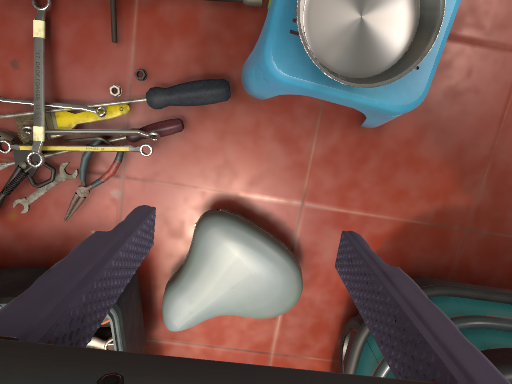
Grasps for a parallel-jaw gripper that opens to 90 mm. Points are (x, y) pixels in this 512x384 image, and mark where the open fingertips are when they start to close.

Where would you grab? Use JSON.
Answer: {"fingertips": [[103, 90], [128, 91]]}

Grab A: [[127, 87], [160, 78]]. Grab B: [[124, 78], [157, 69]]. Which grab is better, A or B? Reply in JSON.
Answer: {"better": "B", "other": "slips"}

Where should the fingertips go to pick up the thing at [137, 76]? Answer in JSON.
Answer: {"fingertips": [[138, 87], [143, 61]]}

